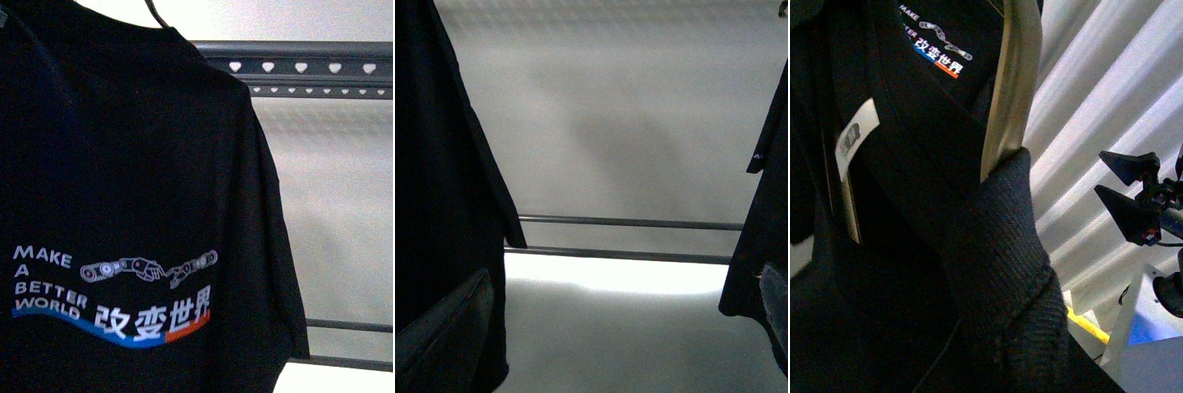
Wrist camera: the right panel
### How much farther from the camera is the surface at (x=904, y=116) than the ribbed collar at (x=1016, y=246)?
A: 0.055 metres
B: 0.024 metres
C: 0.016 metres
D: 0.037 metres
A

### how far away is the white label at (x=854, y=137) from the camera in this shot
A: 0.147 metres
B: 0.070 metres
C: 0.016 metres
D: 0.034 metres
A

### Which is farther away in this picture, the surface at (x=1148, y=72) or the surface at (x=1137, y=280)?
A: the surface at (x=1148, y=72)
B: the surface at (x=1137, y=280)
A

